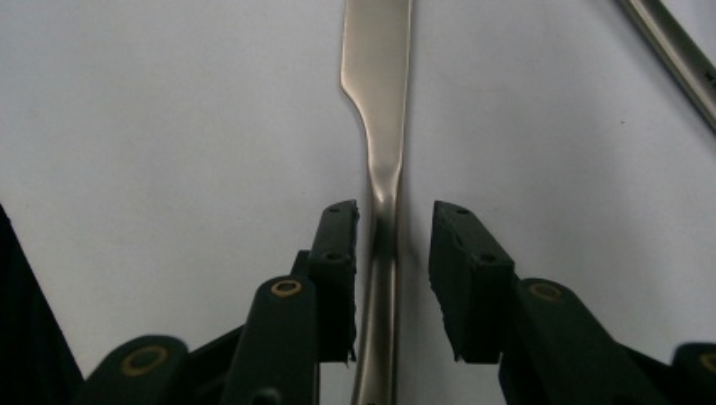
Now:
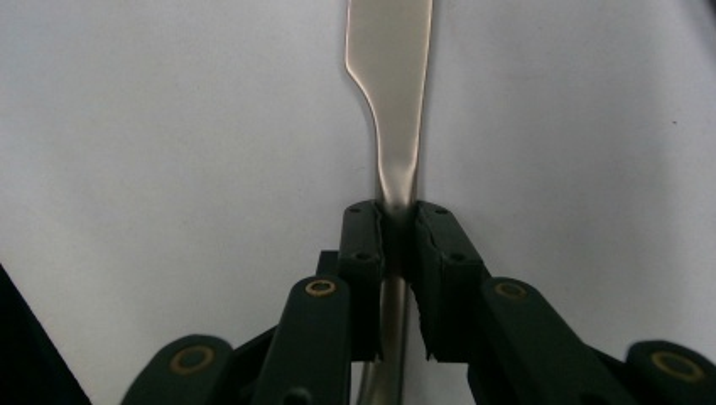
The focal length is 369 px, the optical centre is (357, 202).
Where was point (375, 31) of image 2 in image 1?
[364, 58]
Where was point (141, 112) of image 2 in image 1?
[167, 131]
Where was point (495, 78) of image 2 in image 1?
[466, 91]
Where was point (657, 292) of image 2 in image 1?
[636, 277]
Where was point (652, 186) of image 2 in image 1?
[614, 178]
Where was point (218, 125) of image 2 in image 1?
[233, 140]
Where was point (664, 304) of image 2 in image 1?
[645, 289]
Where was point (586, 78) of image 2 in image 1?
[542, 88]
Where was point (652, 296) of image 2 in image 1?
[632, 281]
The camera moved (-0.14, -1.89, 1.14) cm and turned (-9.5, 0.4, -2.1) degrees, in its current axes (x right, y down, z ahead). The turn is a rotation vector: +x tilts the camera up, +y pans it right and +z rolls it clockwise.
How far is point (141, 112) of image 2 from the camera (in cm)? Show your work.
In image 1: (167, 131)
Lens distortion: small
Corrected for the turn = (167, 131) rotated by (9.5, -0.4, 2.1) degrees = (158, 57)
Disparity in y = 57 − 112 = -55 px
Pixels from centre = 57 − 202 = -145 px
Depth = (focal length × move down − pixels from centre × move ahead) ÷ disparity = (369 × (-1.89) − (-145) × 1.14) ÷ (-55) = (-697.41 − (-165.3)) ÷ (-55) = -532.11 ÷ (-55) = 9.7 cm
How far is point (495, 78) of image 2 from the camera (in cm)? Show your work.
In image 1: (466, 91)
Lens distortion: small
Corrected for the turn = (466, 91) rotated by (9.5, -0.4, 2.1) degrees = (476, 25)
Disparity in y = 25 − 78 = -53 px
Pixels from centre = 25 − 202 = -177 px
Depth = (focal length × move down − pixels from centre × move ahead) ÷ disparity = (369 × (-1.89) − (-177) × 1.14) ÷ (-53) = (-697.41 − (-201.78)) ÷ (-53) = -495.63 ÷ (-53) = 9.4 cm
